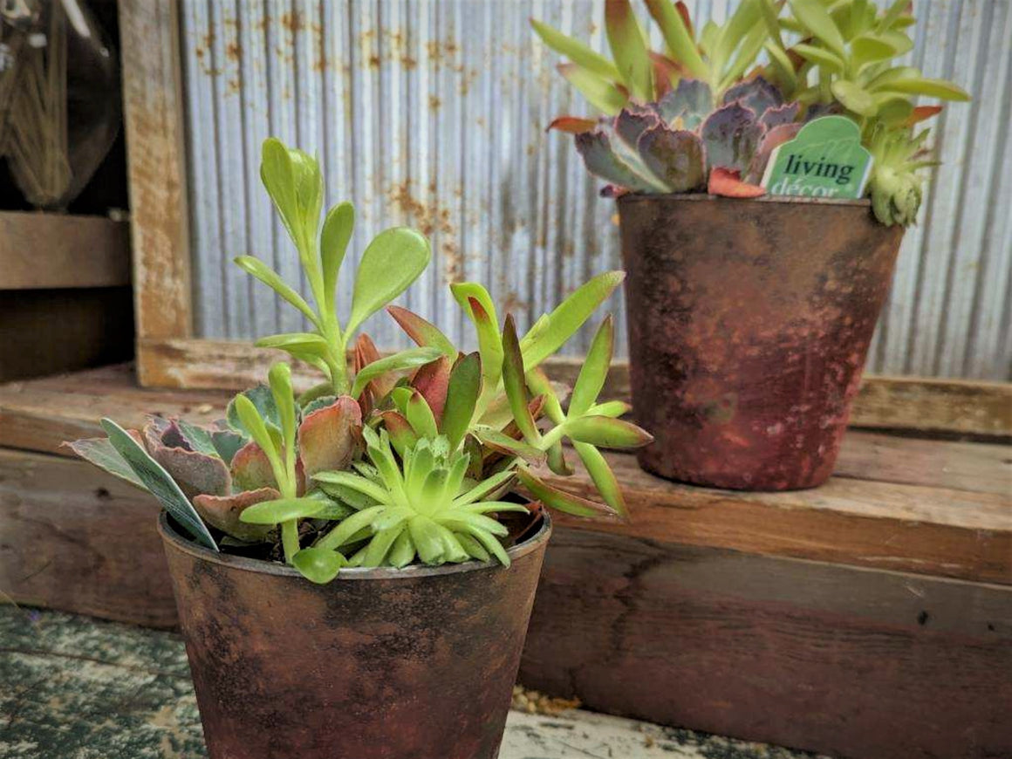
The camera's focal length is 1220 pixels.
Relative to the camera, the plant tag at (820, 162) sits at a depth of 53.3 centimeters.
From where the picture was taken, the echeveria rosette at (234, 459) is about 41.4 centimeters away.
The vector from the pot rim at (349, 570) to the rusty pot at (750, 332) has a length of 24.4 centimeters.
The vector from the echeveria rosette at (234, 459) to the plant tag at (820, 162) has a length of 28.6 centimeters.
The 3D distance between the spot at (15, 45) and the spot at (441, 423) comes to 48.3 centimeters.
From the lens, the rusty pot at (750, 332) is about 55.8 centimeters away.
